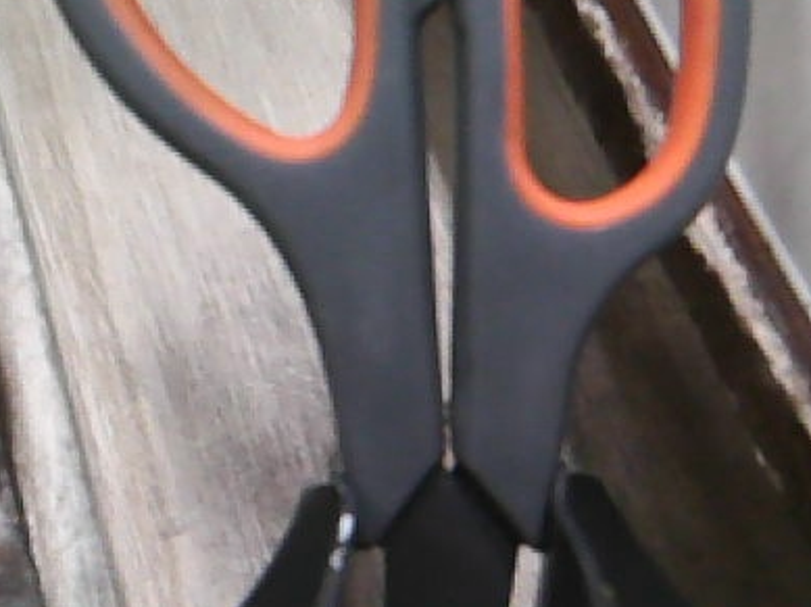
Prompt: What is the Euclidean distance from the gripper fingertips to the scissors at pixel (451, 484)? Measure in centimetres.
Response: 1.8 cm.

